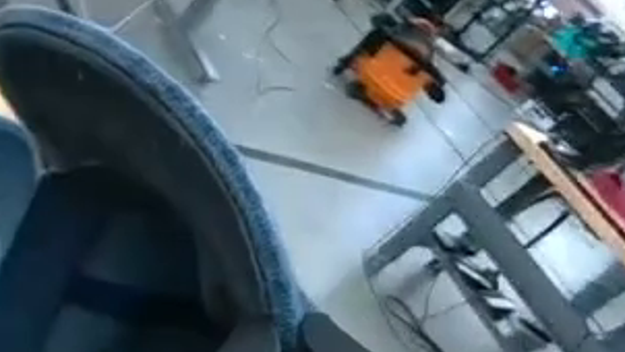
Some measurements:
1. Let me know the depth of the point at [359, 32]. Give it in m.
roughly 5.962 m
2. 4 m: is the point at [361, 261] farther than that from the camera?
no
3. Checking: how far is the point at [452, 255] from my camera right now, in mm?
roughly 2927 mm
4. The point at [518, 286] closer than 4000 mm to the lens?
yes
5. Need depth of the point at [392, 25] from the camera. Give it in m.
roughly 4.745 m
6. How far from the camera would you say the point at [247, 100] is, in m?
roughly 3.386 m
